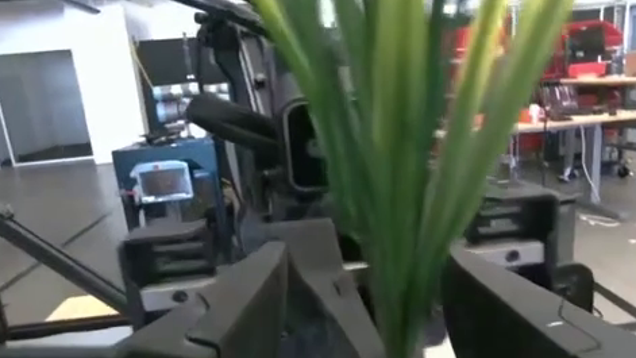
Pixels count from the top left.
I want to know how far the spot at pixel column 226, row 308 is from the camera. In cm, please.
About 6.9 cm.
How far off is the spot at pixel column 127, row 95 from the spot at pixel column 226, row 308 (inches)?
Roughly 190.0 in in a straight line.
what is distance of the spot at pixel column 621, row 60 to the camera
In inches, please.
Roughly 141.8 in.
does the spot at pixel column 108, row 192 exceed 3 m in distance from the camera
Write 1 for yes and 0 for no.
1
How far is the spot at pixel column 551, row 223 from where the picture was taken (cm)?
The camera is 18.5 cm from the spot at pixel column 551, row 223.
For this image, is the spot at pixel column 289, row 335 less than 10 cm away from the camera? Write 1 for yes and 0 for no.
0
